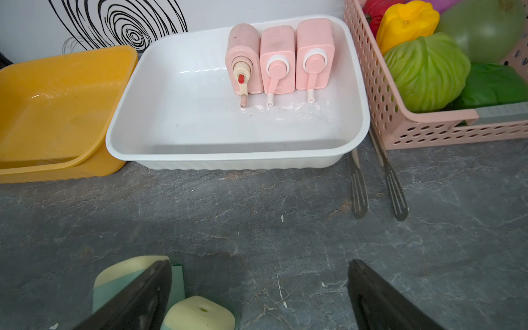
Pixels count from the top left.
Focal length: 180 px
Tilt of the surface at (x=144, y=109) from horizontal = 82°
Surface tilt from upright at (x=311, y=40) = 88°
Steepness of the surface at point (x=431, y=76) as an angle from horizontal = 34°
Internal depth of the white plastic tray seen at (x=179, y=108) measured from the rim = 0.071m
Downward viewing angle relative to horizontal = 64°
